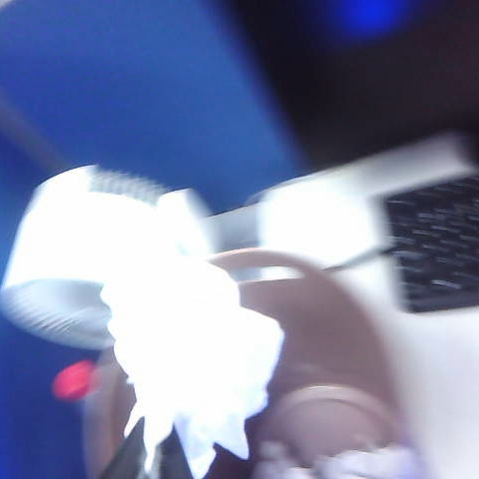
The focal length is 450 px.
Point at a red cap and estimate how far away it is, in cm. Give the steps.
Location: (74, 381)
Edge pixels: (73, 364), (73, 400)
Size in pixels = 400 - 364 = 36 px
Real size ~ 3.5 cm
Depth = focal length * real size / size in pixels = 450 * 3.5 / 36 = 43.8 cm
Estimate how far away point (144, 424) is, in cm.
8.8
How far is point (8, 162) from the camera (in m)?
0.608
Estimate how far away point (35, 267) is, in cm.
46.1
